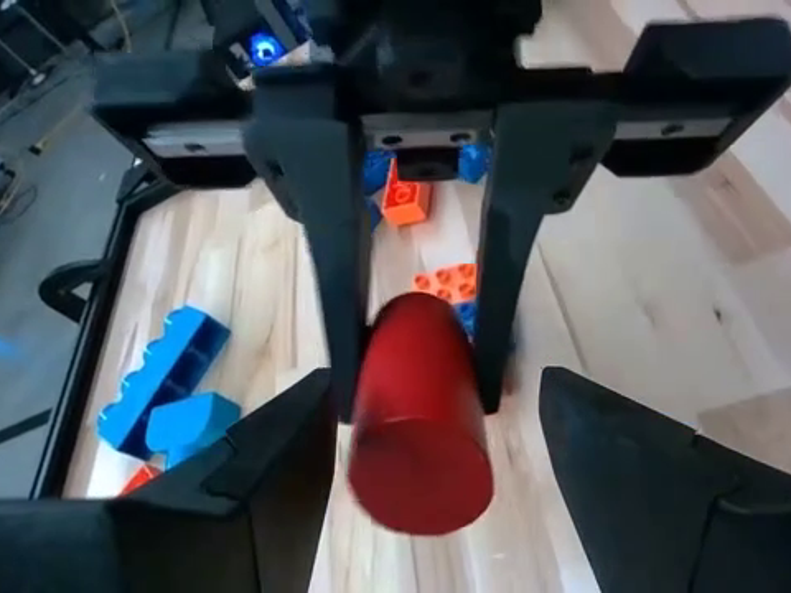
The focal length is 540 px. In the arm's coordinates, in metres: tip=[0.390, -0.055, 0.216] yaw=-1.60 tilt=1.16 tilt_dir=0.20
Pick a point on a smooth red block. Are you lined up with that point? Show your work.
Smooth red block: at (419, 468)
Where the gripper would land, going straight down: (438, 394)
Gap right in the image ≈ -0.006 m
Gap up in the image ≈ -0.014 m
Image right, in the arm's axes = (cos(yaw), sin(yaw)) = (cos(-1.60), sin(-1.60)) = (-0.029, -1.000)
Image up, in the arm's axes = (-sin(yaw), cos(yaw)) = (1.000, -0.029)
Move = gap right × image right + gap up × image up = -0.006 × (-0.029, -1.000) + (-0.014) × (1.000, -0.029) = (-0.014, 0.006) m
New position = tip + move = (0.390, -0.055) + (-0.014, 0.006) = (0.376, -0.049) m
Distance to move = √((-0.014)² + 0.006²) = 0.015 m
Lined up (within 0.02 m)? 0.015 < 0.02, so yes
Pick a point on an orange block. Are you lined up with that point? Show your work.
Orange block: at (407, 195)
Where the gripper would land, going straight down: (438, 394)
Gap right in the image ≈ -0.074 m
Gap up in the image ≈ 0.303 m
Image right, in the arm's axes = (cos(yaw), sin(yaw)) = (cos(-1.60), sin(-1.60)) = (-0.029, -1.000)
Image up, in the arm's axes = (-sin(yaw), cos(yaw)) = (1.000, -0.029)
Move = gap right × image right + gap up × image up = -0.074 × (-0.029, -1.000) + 0.303 × (1.000, -0.029) = (0.305, 0.065) m
New position = tip + move = (0.390, -0.055) + (0.305, 0.065) = (0.695, 0.010) m
Distance to move = √(0.305² + 0.065²) = 0.312 m
Lined up (within 0.02 m)? 0.312 ≥ 0.02, so no
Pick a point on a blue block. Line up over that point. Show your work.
Blue block: at (180, 354)
Where the gripper would land, going straight down: (438, 394)
Gap right in the image ≈ -0.282 m
Gap up in the image ≈ 0.207 m
Image right, in the arm's axes = (cos(yaw), sin(yaw)) = (cos(-1.60), sin(-1.60)) = (-0.029, -1.000)
Image up, in the arm's axes = (-sin(yaw), cos(yaw)) = (1.000, -0.029)
Move = gap right × image right + gap up × image up = -0.282 × (-0.029, -1.000) + 0.207 × (1.000, -0.029) = (0.215, 0.276) m
New position = tip + move = (0.390, -0.055) + (0.215, 0.276) = (0.605, 0.221) m
Distance to move = √(0.215² + 0.276²) = 0.350 m
Lined up already (within 0.02 m)? 0.350 ≥ 0.02, so no
